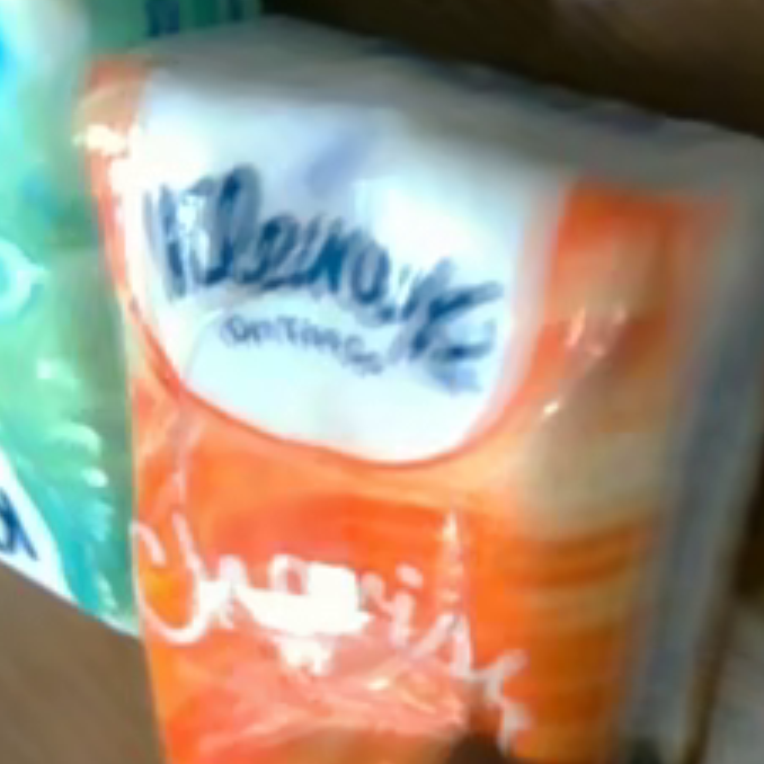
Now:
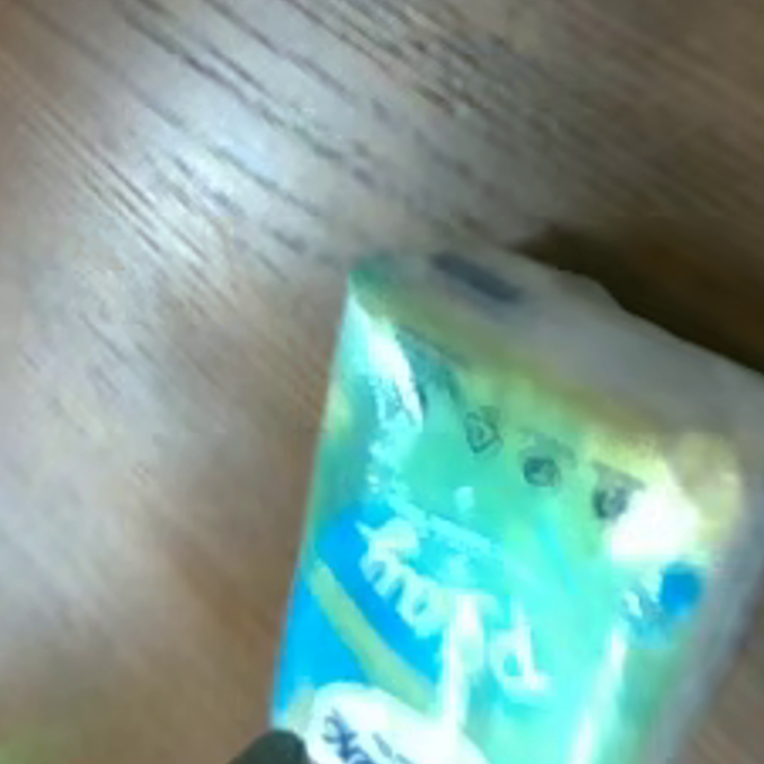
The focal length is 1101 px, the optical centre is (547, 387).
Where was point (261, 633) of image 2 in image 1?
hidden
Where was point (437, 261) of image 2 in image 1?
hidden
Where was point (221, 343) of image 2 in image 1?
hidden
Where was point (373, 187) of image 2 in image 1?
hidden
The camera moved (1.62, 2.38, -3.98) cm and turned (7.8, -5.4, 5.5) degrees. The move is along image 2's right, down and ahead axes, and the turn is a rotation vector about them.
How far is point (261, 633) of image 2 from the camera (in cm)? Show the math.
Match in image 1: hidden, so can't triangulate
Estimated depth ≈ 19.5 cm
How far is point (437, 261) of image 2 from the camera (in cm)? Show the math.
Match in image 1: hidden, so can't triangulate
Estimated depth ≈ 13.1 cm
